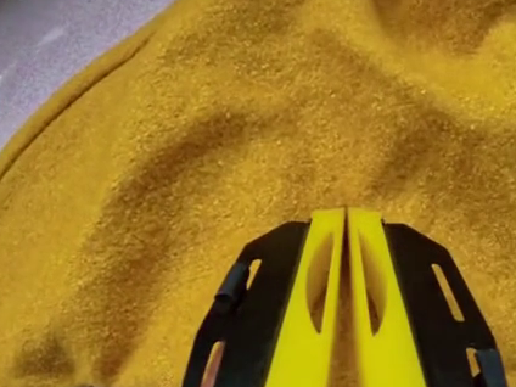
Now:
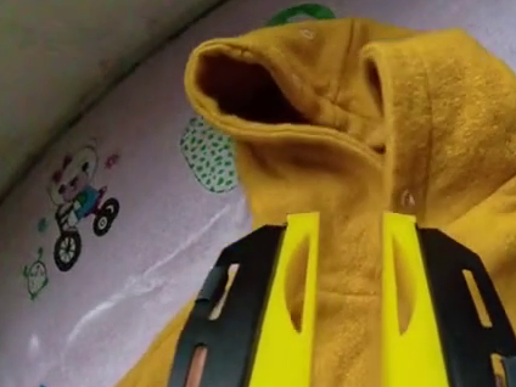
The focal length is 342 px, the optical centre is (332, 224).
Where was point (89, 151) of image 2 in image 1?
out of view
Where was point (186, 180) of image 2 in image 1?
out of view
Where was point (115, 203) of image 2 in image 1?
out of view
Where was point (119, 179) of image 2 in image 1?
out of view
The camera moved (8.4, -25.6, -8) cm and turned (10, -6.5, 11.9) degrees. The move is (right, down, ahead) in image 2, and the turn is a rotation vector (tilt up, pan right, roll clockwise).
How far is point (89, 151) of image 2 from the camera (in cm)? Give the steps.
In image 1: out of view, so can't triangulate
Depth by eye ≈ 45.0 cm
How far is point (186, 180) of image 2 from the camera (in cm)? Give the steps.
In image 1: out of view, so can't triangulate
Depth by eye ≈ 40.5 cm
